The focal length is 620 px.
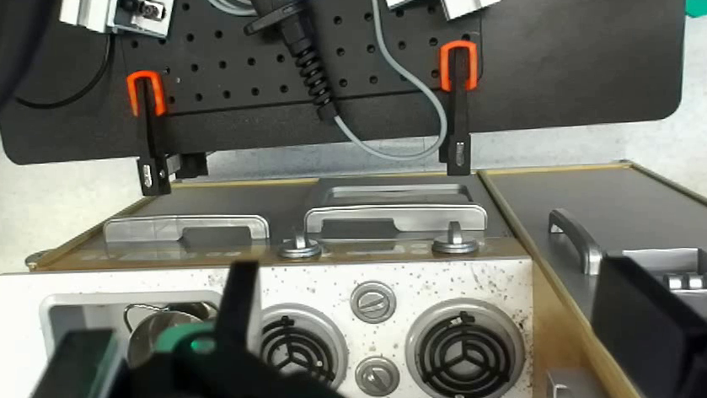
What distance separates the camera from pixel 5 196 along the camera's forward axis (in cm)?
140.0

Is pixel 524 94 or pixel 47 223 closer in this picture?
pixel 524 94

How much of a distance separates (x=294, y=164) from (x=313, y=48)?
0.743 meters

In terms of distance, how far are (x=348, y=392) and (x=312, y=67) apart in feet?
1.363

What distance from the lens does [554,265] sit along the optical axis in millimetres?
666

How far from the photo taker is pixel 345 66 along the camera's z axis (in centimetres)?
53.1

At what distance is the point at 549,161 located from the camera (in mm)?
1196

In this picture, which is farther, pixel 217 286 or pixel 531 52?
pixel 217 286

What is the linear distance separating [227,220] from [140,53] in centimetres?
34.2

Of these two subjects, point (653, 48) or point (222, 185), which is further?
point (222, 185)

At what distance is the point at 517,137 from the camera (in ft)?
3.905

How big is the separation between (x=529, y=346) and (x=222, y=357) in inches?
25.77

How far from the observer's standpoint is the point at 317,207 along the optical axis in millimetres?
848

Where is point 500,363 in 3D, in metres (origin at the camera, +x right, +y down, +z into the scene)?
(0.167, 0.187, 0.708)

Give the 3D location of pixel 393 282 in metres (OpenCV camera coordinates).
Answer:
(0.046, 0.095, 0.710)

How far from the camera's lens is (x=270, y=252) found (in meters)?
0.774

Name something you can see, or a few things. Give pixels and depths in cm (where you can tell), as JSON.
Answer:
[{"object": "pot", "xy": [150, 334]}, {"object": "sink", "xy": [72, 318]}, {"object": "black table", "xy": [578, 34], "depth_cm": 51.3}]

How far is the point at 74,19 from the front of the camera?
526 mm
